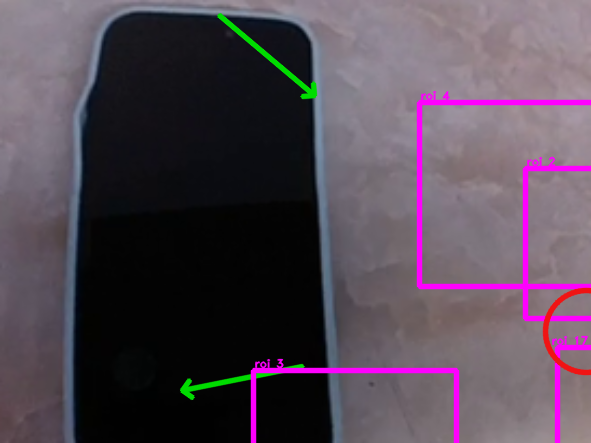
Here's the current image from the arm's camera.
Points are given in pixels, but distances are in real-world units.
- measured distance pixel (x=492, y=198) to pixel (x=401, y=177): 0.03 m
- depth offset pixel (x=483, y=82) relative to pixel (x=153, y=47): 0.04 m
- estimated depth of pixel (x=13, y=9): 0.21 m
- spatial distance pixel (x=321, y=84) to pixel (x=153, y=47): 0.06 m
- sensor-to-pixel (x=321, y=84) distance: 0.22 m
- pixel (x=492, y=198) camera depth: 0.21 m
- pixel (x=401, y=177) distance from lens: 0.21 m
